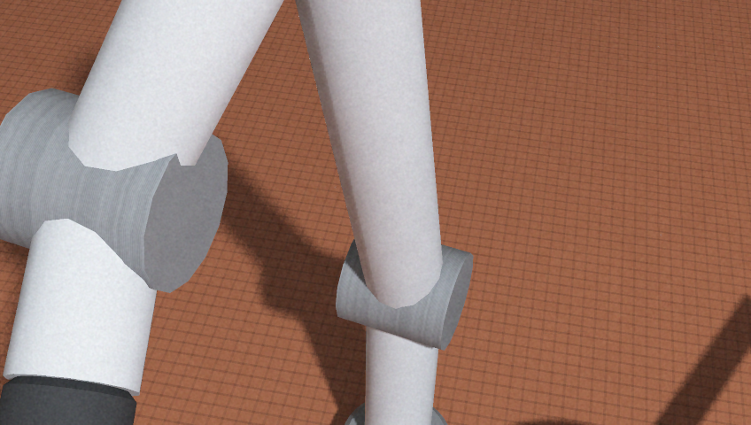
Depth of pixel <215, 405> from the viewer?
74.5 cm
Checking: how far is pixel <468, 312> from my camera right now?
81.4 cm
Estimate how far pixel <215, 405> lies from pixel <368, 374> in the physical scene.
17.3 cm
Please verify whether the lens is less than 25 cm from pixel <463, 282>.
no
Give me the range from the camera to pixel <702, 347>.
79.2 cm
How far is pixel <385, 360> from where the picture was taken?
59.6 cm
